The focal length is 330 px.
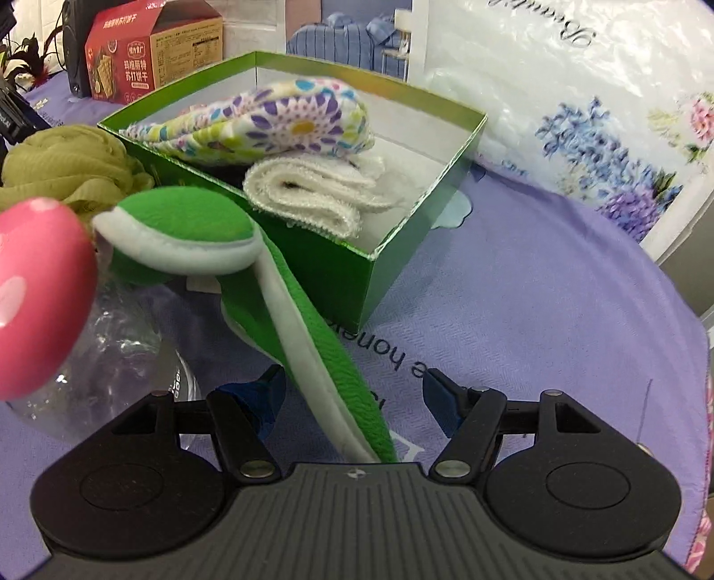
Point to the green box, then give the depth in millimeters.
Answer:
(357, 277), 148 millimeters

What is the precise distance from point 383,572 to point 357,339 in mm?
154

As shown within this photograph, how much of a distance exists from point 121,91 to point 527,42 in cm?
51.5

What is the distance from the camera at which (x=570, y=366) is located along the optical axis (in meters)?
0.192

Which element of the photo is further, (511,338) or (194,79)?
(194,79)

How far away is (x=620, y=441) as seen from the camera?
52 mm

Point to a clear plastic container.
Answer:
(98, 366)

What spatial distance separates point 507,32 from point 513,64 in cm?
3.2

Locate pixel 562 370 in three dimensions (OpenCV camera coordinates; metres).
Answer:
(0.139, 0.054, 0.190)

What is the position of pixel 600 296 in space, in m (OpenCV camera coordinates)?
(0.207, 0.004, 0.229)

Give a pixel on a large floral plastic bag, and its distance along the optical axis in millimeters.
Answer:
(603, 107), 203 millimeters

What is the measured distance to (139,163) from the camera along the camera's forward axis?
0.174 metres

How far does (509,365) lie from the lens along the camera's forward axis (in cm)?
19.0

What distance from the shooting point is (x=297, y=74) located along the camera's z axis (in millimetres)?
306

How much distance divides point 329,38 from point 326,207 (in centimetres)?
30.4

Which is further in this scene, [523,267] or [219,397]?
[523,267]

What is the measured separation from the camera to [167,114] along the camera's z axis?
260mm

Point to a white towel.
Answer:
(313, 192)

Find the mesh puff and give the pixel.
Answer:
(72, 165)

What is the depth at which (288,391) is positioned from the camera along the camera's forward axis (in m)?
0.164

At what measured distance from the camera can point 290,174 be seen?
125mm

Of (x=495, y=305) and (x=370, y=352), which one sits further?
(x=495, y=305)
